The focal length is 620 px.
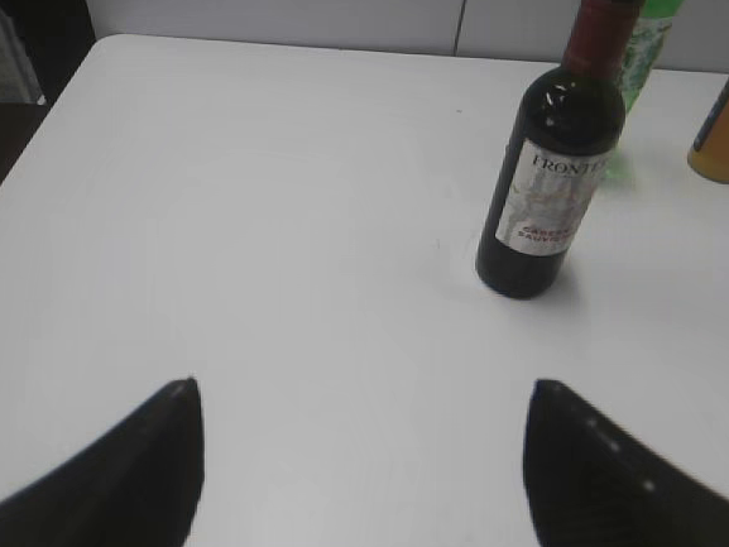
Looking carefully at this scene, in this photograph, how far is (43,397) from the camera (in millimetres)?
387

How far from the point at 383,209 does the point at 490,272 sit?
0.387ft

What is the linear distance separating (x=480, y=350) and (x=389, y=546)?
148 millimetres

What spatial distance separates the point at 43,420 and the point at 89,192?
21.5 centimetres

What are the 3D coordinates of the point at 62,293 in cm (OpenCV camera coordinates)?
(-21.6, 1.4, 44.4)

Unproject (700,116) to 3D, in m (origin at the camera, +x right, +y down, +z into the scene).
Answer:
(0.351, -0.164, 0.658)

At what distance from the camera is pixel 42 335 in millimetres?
419

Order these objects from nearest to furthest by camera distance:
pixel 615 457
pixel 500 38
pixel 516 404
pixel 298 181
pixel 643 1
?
pixel 615 457 < pixel 643 1 < pixel 516 404 < pixel 298 181 < pixel 500 38

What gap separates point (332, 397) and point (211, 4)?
1.639 feet

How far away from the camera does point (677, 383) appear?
1.395 ft

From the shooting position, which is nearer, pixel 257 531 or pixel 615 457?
pixel 615 457

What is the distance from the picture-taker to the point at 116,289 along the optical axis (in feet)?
1.475

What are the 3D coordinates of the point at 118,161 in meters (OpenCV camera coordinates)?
(-0.220, -0.101, 0.551)

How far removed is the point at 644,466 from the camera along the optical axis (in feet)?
0.285

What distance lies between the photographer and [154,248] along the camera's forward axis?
0.480 meters

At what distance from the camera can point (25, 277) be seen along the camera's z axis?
1.485 feet

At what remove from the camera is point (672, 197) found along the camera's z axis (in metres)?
0.562

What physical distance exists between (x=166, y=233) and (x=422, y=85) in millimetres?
331

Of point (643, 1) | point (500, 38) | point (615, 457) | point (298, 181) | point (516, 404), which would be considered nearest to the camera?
point (615, 457)

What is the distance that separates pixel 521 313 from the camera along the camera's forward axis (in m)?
0.457

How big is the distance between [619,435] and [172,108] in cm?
59.5

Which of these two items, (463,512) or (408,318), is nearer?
(463,512)

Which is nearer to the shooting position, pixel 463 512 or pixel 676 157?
pixel 463 512
